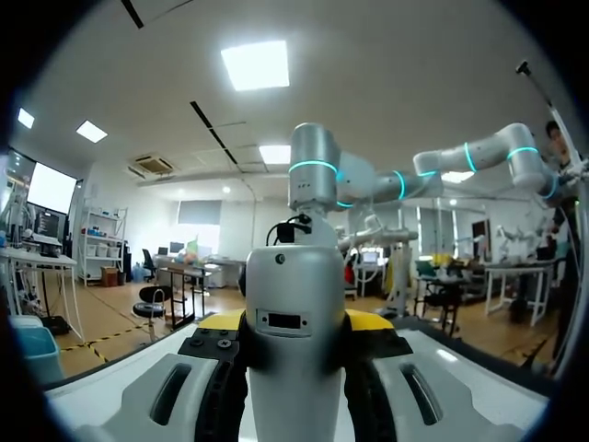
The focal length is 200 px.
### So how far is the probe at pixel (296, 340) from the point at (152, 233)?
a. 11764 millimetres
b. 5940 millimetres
b. 5940 millimetres

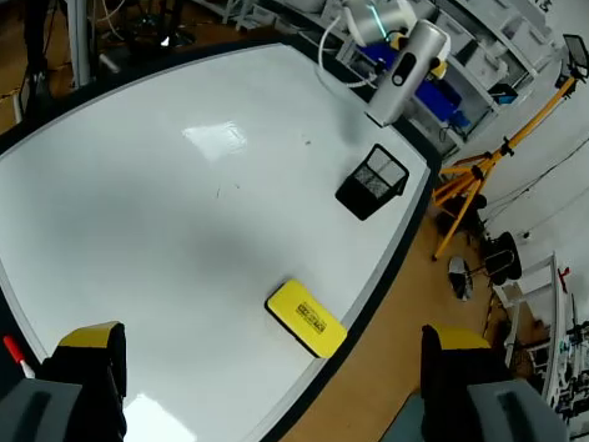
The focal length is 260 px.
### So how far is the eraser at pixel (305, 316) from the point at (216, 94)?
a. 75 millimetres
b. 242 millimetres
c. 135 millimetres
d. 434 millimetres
d. 434 millimetres

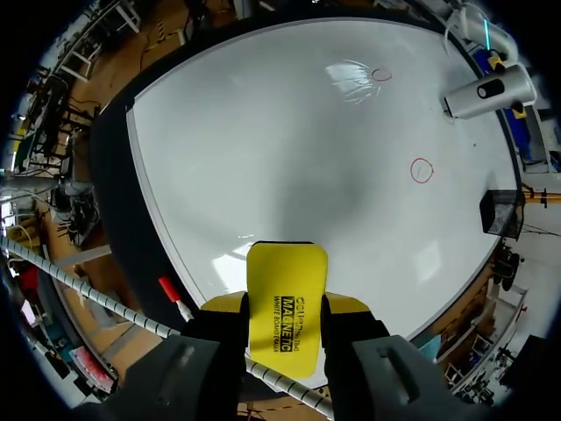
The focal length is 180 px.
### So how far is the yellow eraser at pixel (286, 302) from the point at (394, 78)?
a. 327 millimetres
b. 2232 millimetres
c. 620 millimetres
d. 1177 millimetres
a. 327 millimetres

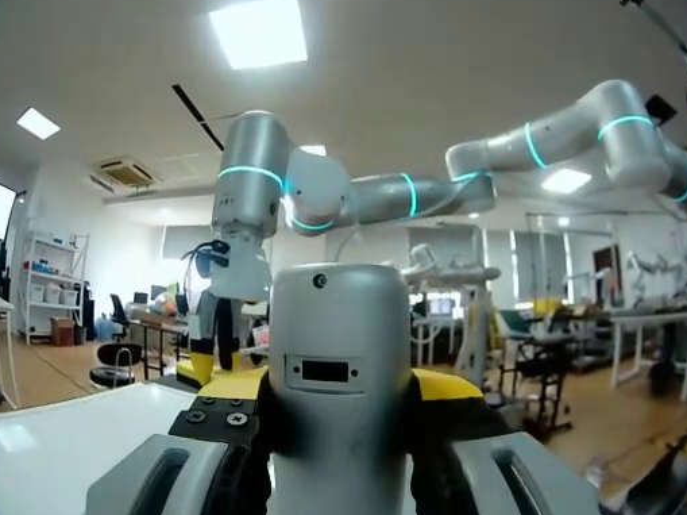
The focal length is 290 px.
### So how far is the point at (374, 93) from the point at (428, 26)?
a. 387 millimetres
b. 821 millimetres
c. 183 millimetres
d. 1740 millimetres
b. 821 millimetres

